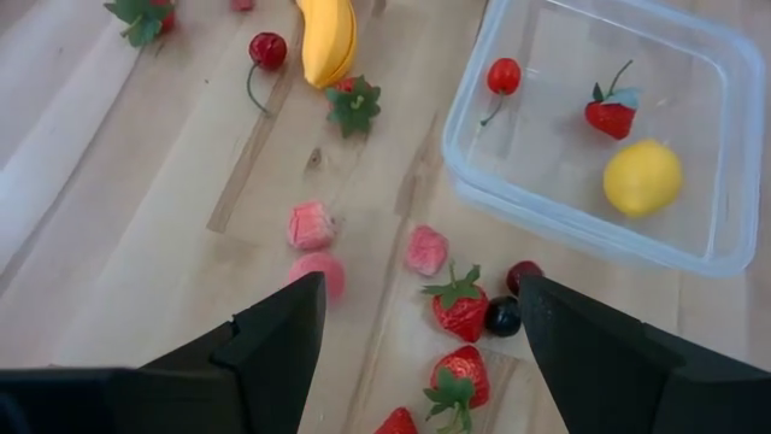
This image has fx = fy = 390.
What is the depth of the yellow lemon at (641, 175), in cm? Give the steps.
Real size ≈ 4.3 cm
Edge pixels: (627, 147), (658, 208)
Apparent size = √((658 − 627)² + (208 − 147)²) = 68 px
Distance from the camera = focal length × real size ÷ apparent size = 390 × 4.3 ÷ 68 = 24.7 cm
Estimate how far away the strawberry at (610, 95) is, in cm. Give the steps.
Real size ≈ 3.2 cm
Edge pixels: (593, 89), (637, 104)
Apparent size = √((637 − 593)² + (104 − 89)²) = 46 px
Distance from the camera = focal length × real size ÷ apparent size = 390 × 3.2 ÷ 46 = 27.1 cm
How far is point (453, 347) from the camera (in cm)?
23.4
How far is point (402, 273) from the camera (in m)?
0.245
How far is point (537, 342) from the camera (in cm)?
9.6
